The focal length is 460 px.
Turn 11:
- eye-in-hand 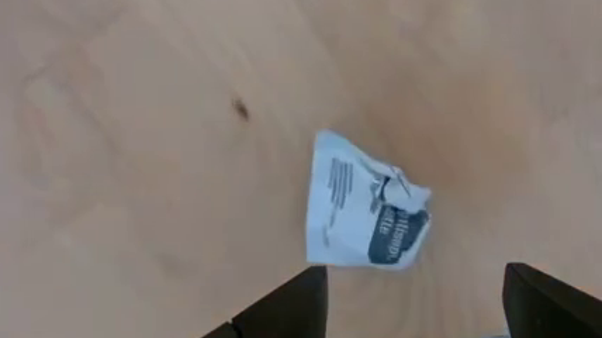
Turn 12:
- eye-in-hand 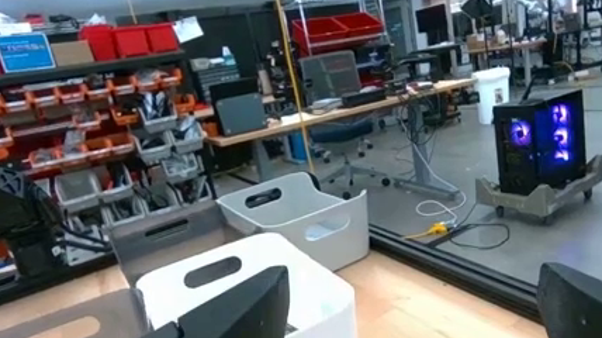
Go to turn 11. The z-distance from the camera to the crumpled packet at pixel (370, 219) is 6 inches.
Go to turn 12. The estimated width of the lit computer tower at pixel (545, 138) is 21 inches.
